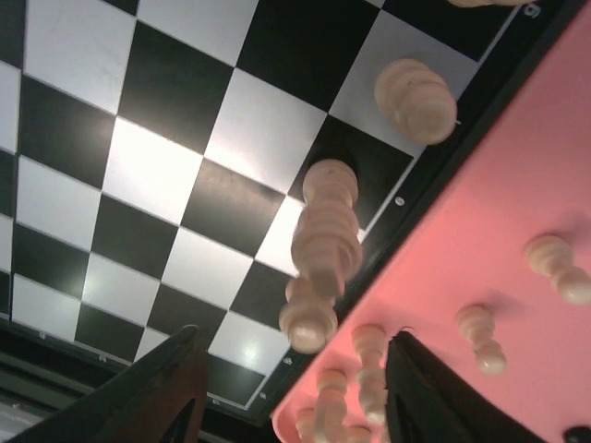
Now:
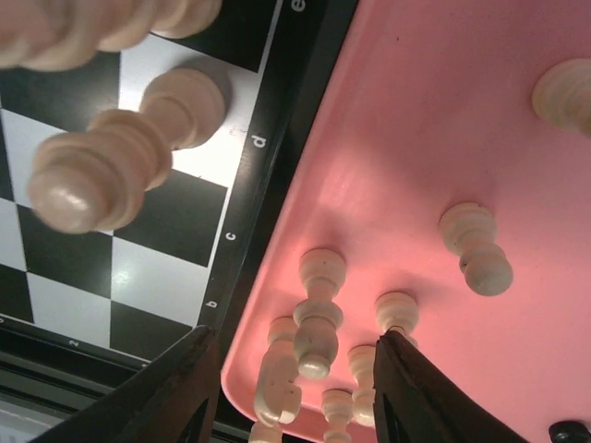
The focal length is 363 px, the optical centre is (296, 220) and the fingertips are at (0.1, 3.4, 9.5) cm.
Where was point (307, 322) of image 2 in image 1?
[369, 384]
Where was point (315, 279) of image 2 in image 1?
[368, 350]
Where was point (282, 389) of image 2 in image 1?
[336, 427]
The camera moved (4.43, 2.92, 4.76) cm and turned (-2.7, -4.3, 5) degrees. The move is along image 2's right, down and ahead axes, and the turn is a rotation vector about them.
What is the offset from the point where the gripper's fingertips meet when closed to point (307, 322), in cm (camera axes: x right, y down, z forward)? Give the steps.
In image 1: (369, 384)
Lens distortion: small
With the camera's turn undone = (369, 384) rotated by (2.7, 4.3, -5) degrees = (409, 359)
Disparity in x = 409 − 307 = 102 px
Pixels from centre = 409 − 296 = 113 px
Depth = (focal length × move right − pixels from centre × move ahead) / disparity = (363 × 4.43 − 113 × 4.76) / 102 = (1608.09 − 537.88) / 102 = 1070.21 / 102 = 10.5 cm
Right of the camera = (x − centre x) × depth / focal length = (307 − 296) × 10.5 / 363 = 0.3 cm
Down from the camera = (y − centre y) × depth / focal length = (322 − 220) × 10.5 / 363 = 3.0 cm
From the fingertips = (right, down, depth) − fingertips = (0.3, 3.0, 10.5) − (0.1, 3.4, 9.5) = (0.2, -0.4, 1.0) cm
Would closing now pinch that exact spot? maybe
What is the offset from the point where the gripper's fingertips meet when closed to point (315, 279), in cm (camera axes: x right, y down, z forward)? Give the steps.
In image 1: (368, 350)
Lens distortion: small
With the camera's turn undone = (368, 350) rotated by (2.7, 4.3, -5) degrees = (406, 325)
Disparity in x = 406 − 315 = 91 px
Pixels from centre = 406 − 296 = 110 px
Depth = (focal length × move right − pixels from centre × move ahead) / disparity = (363 × 4.43 − 110 × 4.76) / 91 = (1608.09 − 523.6) / 91 = 1084.49 / 91 = 11.9 cm
Right of the camera = (x − centre x) × depth / focal length = (315 − 296) × 11.9 / 363 = 0.6 cm
Down from the camera = (y − centre y) × depth / focal length = (279 − 220) × 11.9 / 363 = 1.9 cm
From the fingertips = (right, down, depth) − fingertips = (0.6, 1.9, 11.9) − (0.1, 3.4, 9.5) = (0.5, -1.5, 2.4) cm
Would closing now pinch that exact spot? no
